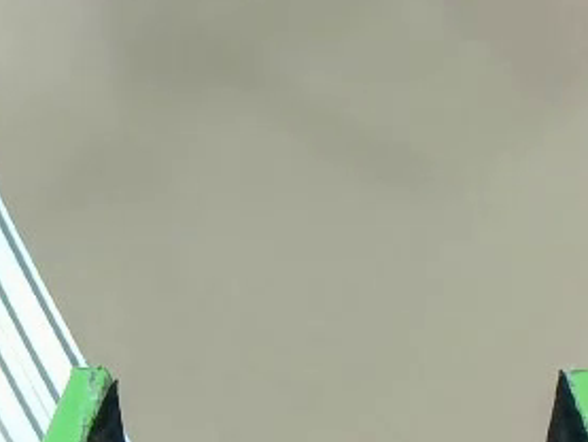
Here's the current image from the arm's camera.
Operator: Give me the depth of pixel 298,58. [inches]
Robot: Approximately 21.0 inches.
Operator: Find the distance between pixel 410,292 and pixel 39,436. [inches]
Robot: Estimated: 14.1 inches.
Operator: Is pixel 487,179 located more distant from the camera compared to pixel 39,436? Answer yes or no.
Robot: No
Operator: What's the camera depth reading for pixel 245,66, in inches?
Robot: That's 21.0 inches.
